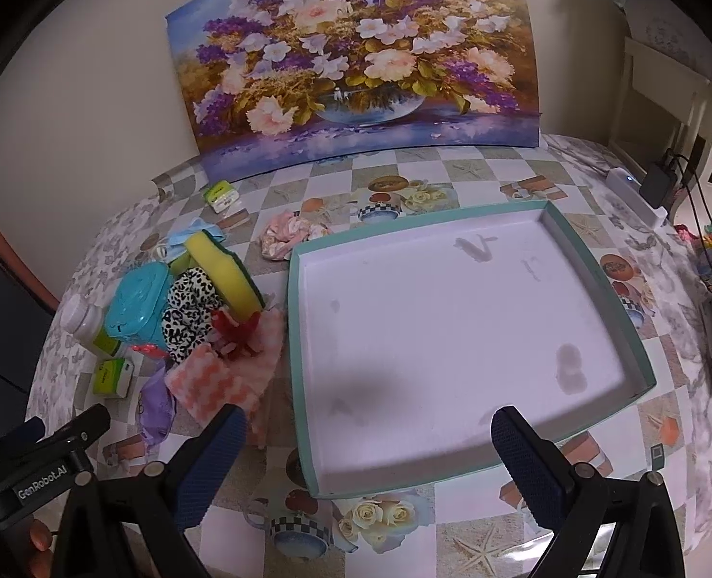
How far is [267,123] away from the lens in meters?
0.42

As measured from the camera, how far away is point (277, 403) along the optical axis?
22.9 cm

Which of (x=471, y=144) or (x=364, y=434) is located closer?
(x=364, y=434)

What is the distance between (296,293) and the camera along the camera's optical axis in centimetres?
26.6

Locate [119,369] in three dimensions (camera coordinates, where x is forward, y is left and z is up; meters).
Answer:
(0.260, 0.287, -0.087)

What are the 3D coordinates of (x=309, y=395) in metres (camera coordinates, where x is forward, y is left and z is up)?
(0.222, 0.038, -0.085)

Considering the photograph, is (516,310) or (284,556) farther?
(516,310)

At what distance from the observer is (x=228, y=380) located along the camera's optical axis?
206 mm

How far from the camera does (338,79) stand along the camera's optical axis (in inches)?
14.51

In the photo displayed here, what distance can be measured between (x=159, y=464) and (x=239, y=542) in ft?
0.61

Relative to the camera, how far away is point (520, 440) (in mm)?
73

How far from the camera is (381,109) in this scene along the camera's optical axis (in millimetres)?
395

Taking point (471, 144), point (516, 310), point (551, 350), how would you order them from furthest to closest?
point (471, 144), point (516, 310), point (551, 350)

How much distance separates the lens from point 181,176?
517 millimetres

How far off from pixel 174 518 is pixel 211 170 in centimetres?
55.0

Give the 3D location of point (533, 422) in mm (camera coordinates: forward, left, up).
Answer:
(176, -135, -98)

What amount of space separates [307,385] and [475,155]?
394 millimetres

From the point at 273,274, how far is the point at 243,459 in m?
0.20

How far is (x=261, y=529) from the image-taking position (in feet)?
0.54

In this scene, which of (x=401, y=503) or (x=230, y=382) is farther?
(x=230, y=382)

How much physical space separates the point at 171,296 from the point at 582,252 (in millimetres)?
406

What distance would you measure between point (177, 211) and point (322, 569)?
1.945ft

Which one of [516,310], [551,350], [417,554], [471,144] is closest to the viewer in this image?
[417,554]
